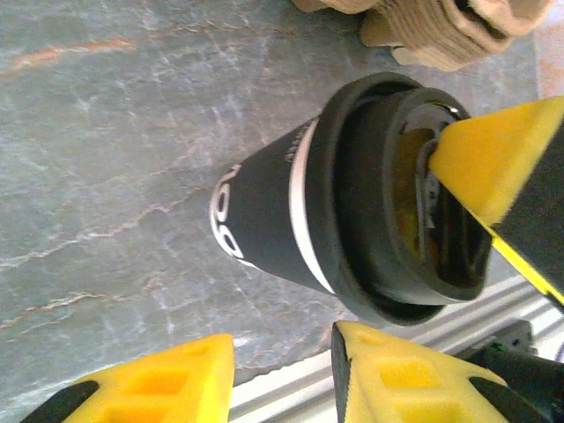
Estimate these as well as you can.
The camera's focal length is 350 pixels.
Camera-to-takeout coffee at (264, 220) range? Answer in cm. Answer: 13.3 cm
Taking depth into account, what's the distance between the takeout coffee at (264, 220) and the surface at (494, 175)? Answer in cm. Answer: 7.6 cm
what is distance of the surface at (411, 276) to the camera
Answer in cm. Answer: 9.4 cm
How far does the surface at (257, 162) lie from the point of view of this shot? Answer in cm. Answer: 15.1 cm
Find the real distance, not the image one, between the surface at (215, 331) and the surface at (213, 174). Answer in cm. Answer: 8.9 cm
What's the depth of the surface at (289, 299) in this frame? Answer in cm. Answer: 22.5 cm
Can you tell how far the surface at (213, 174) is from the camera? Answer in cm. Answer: 20.0 cm
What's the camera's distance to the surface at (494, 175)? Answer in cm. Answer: 8.8 cm
